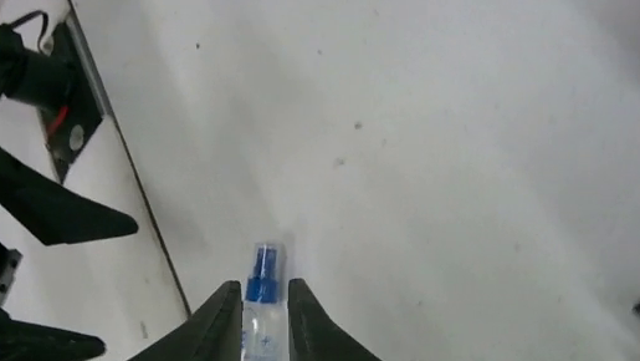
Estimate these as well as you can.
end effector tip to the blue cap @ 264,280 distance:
19 cm.
